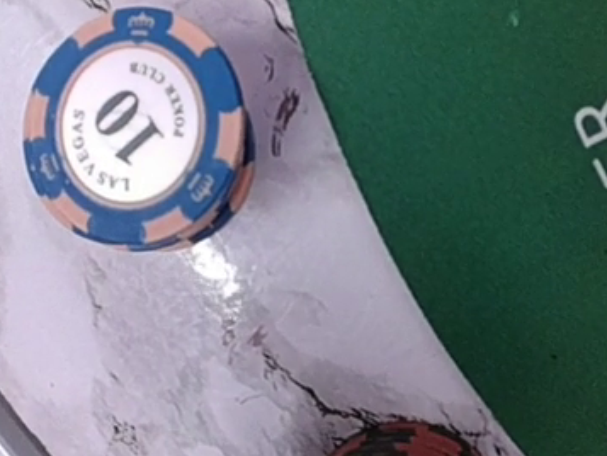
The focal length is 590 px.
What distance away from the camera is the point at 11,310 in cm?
12.9

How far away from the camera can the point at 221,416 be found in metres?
0.123

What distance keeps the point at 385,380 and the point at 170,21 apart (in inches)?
3.13

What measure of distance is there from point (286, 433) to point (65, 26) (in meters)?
0.101

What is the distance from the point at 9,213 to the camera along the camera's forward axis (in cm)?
12.6

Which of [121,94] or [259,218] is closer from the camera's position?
[121,94]

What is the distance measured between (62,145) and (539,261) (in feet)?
0.296

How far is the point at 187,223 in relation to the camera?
0.094 meters

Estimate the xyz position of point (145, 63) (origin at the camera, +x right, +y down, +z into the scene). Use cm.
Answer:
(-2.6, -2.7, 9.2)

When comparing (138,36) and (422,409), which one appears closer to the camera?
(138,36)

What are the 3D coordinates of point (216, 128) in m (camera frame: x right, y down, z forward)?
(-0.014, -0.016, 0.091)

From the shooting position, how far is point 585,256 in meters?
0.104

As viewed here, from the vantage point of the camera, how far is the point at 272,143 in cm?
11.4

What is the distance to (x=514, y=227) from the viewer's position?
4.17 inches

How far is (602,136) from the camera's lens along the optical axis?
0.331 ft

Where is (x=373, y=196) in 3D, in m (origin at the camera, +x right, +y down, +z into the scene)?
(0.013, -0.006, 0.110)

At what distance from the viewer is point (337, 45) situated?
0.107 m

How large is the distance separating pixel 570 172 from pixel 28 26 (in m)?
0.120

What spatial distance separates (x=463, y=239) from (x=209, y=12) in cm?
6.7

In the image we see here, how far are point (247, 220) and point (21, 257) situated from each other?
56mm
